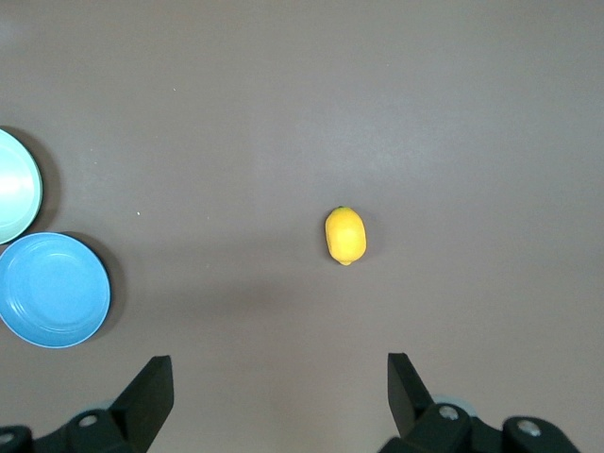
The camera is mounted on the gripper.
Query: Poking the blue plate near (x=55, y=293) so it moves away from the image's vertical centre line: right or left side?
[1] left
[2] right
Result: 2
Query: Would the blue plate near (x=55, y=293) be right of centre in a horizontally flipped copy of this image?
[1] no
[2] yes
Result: 2
